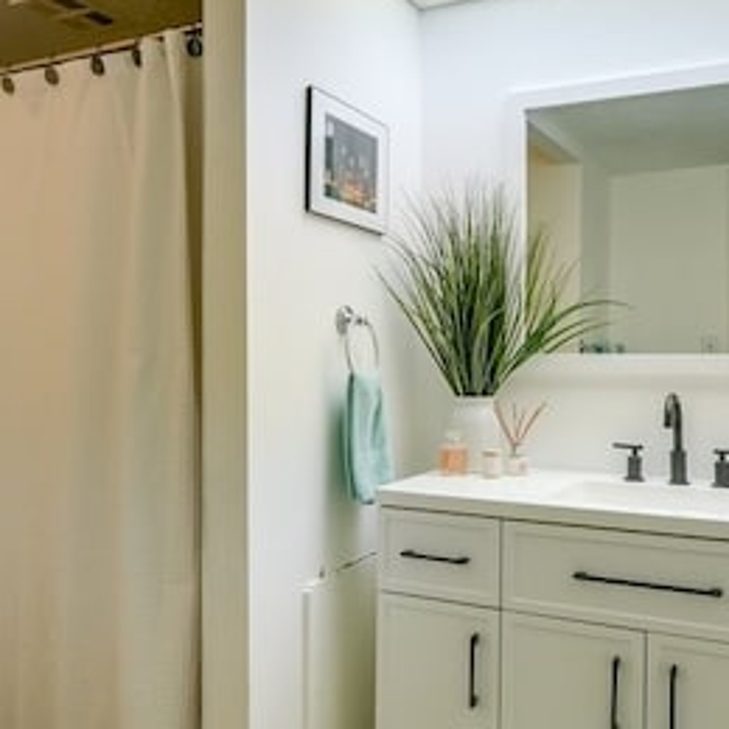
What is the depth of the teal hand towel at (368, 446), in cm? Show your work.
Opposite edges: (363, 372), (368, 504)
Real size ≈ 33.4 cm
Size in the image = √((368 − 363)² + (504 − 372)²) = 132 px
Focal length ≈ 780 px
Depth = focal length × real size ÷ size in the image = 780 × 33.4 ÷ 132 = 197.4 cm
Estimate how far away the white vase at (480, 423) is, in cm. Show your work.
Opposite edges: (476, 397), (476, 456)
Real size ≈ 15.8 cm
Size in the image = 456 − 397 = 59 px
Depth = focal length × real size ÷ size in the image = 780 × 15.8 ÷ 59 = 208.9 cm
